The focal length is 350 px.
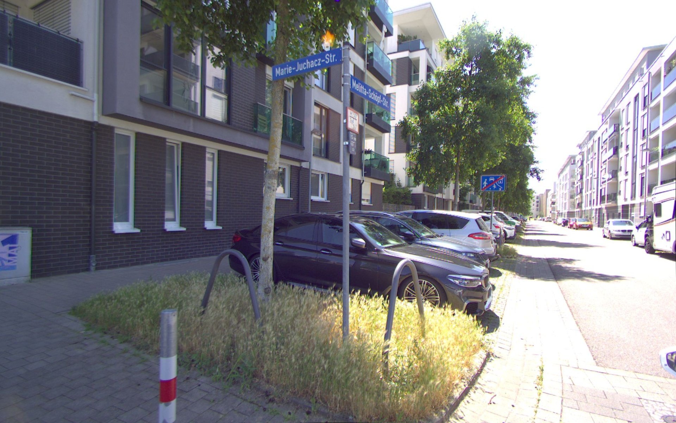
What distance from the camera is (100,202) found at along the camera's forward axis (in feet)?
24.5

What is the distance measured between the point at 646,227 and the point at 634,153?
92.8 feet

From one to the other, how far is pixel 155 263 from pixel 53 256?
1.92 meters

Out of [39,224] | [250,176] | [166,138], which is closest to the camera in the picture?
[39,224]

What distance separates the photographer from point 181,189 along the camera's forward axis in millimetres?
9251

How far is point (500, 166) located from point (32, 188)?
24632 millimetres

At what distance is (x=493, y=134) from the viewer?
41.8ft

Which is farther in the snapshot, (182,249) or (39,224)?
(182,249)

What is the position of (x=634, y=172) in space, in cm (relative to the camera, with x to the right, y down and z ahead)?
(3057, -413, 3606)

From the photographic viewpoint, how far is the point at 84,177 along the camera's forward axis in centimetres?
717

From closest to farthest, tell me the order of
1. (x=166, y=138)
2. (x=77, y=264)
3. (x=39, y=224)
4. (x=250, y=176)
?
(x=39, y=224), (x=77, y=264), (x=166, y=138), (x=250, y=176)

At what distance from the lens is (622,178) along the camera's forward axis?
40.9 metres

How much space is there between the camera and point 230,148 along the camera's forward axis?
34.8 feet

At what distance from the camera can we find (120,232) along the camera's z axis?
7.87 metres

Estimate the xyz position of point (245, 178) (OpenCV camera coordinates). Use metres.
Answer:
(-3.09, -1.12, 11.32)

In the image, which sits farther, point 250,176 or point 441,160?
point 441,160

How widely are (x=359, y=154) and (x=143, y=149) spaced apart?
479 inches

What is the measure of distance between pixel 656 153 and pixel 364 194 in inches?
1114

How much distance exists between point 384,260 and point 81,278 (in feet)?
18.4

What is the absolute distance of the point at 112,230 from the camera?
7590 millimetres

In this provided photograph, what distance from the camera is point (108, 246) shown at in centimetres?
761

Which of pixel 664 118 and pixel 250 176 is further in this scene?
pixel 664 118

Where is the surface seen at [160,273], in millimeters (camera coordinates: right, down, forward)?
(-3652, 1162, 7040)
